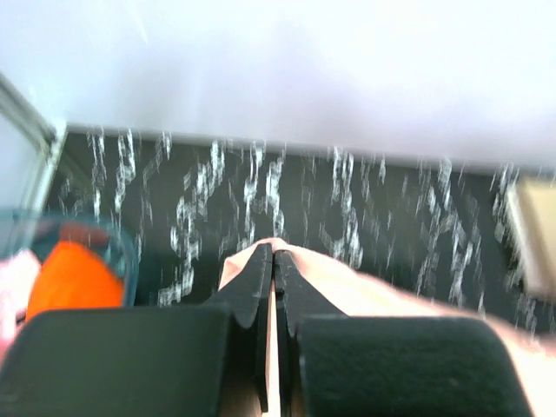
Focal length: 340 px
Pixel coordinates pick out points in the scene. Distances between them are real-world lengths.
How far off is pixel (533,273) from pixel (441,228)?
approximately 17.9 cm
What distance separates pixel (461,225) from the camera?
approximately 64.1 cm
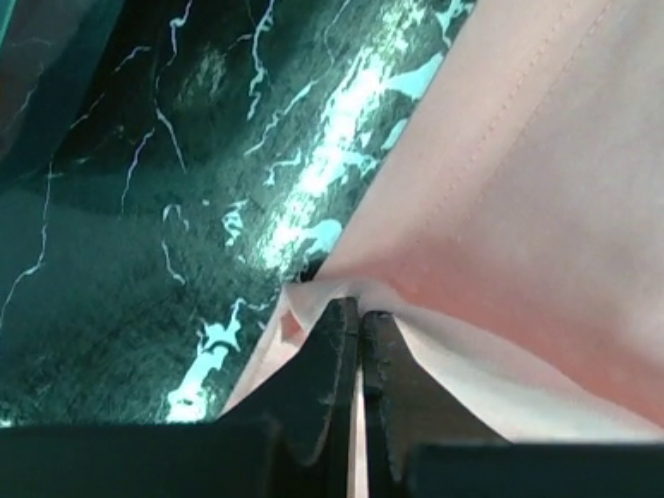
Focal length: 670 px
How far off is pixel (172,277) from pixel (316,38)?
approximately 7.8 cm
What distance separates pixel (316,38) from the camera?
approximately 15.6 cm
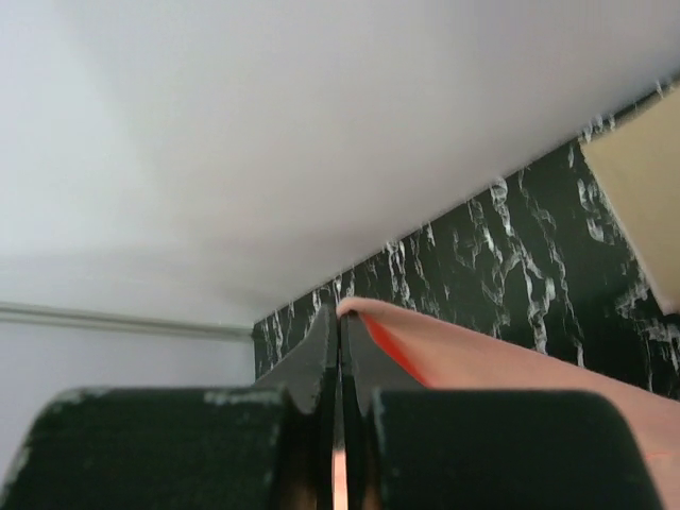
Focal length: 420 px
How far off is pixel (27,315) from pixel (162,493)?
approximately 98.8 cm
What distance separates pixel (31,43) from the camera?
approximately 33.6 cm
